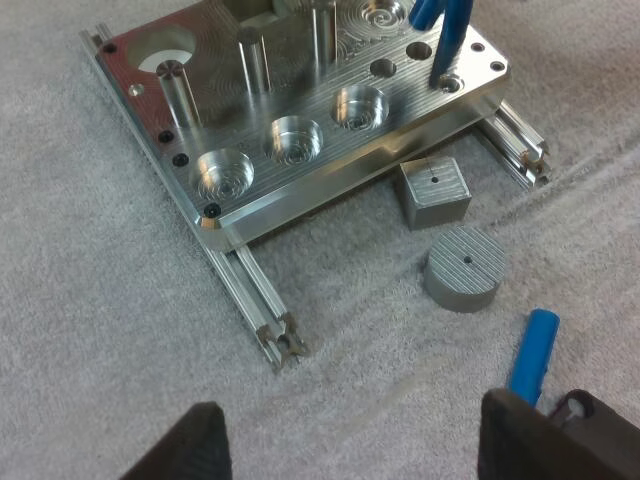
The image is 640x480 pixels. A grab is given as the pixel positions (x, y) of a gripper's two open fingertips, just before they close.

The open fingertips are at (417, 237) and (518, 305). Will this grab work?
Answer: Yes

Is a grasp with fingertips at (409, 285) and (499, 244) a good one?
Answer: Yes

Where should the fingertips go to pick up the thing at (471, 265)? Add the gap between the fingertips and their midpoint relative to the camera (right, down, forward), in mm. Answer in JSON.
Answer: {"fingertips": [[411, 255], [513, 294]], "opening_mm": 70, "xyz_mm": [86, 16, 405]}

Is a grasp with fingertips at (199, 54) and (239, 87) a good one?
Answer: No

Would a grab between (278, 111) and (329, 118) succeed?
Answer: No

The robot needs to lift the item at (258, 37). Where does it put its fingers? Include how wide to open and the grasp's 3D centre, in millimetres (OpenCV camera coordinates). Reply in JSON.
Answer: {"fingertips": [[227, 74], [283, 67]], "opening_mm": 38, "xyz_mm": [-52, -120, 408]}

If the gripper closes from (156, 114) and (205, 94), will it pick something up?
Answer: Yes

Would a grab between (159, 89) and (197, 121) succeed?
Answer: Yes

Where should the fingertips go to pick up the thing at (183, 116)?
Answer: [[151, 112], [210, 95]]

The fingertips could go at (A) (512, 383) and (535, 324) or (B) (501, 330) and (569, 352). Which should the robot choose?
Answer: B

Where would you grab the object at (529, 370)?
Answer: [[499, 343], [565, 369]]

